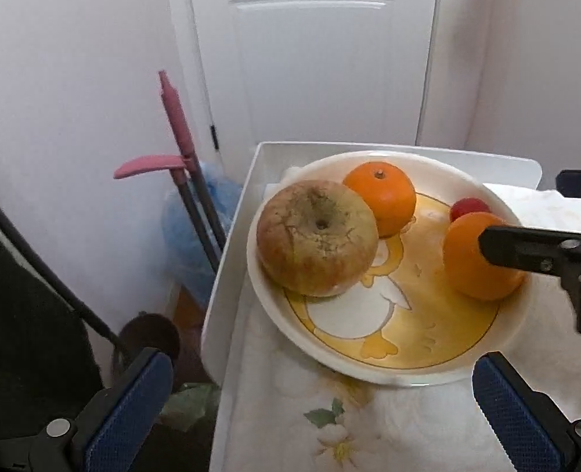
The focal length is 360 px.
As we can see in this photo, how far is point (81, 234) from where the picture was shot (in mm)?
652

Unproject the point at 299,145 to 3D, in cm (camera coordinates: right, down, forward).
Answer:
(0.7, -7.8, 30.0)

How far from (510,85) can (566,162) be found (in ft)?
1.17

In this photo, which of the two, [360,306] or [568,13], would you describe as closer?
[360,306]

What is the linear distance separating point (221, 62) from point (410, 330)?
3.626ft

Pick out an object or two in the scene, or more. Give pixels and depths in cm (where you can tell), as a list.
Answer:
- white table (226, 266): 21.8 cm
- wrinkled yellow-brown apple (317, 238): 19.5 cm
- tangerine (381, 195): 23.6 cm
- small red fruit (469, 208)

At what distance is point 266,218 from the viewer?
0.21 metres

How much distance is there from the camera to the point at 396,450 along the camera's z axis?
15.9 cm

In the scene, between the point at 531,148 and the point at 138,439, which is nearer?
the point at 138,439

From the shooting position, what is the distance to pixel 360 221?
0.20m

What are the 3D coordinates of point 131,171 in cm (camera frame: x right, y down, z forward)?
(-20.7, -8.4, 42.6)

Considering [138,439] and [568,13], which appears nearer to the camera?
[138,439]

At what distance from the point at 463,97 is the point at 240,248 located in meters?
1.08

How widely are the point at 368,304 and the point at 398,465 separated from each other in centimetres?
10.3

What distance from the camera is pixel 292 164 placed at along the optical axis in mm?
311

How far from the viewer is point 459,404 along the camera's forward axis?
0.561 feet

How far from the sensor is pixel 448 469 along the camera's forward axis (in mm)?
146

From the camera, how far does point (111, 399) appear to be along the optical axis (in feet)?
0.26
